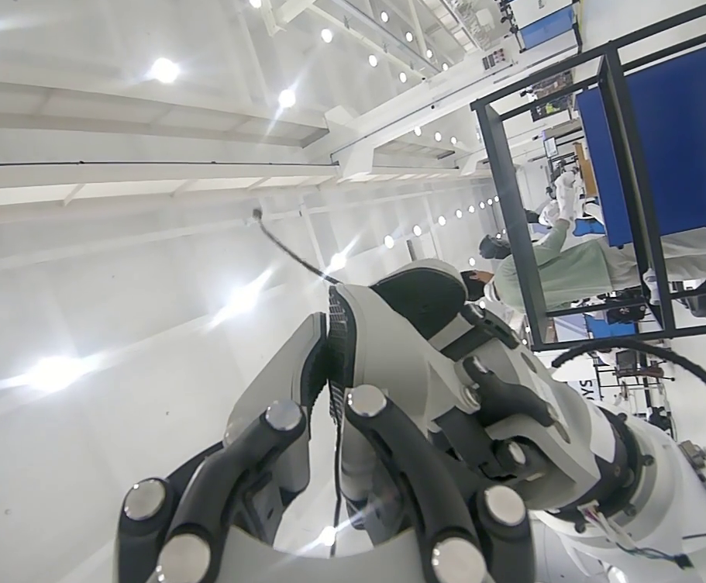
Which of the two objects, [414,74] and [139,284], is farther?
[414,74]

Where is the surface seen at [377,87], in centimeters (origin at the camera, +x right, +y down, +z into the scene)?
(43.2, -326.3, 605.2)

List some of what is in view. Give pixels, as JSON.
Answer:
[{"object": "zip tie", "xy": [284, 246]}]

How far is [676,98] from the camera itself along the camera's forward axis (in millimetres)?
1424

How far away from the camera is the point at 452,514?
0.064 meters

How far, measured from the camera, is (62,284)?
293.9cm

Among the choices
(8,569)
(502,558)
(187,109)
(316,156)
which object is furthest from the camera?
(316,156)

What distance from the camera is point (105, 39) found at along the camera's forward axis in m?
2.981

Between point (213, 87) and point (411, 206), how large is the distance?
3.737m

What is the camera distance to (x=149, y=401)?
3337 millimetres

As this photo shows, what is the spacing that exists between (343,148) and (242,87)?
1.709m

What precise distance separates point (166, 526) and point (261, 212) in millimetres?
4517

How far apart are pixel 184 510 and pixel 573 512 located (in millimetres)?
207

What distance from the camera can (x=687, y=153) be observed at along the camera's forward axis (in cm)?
144.3

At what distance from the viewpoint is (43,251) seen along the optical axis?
112.52 inches

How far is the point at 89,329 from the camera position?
10.010 ft

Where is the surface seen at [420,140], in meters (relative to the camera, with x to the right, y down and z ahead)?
(1.198, -2.566, 6.517)
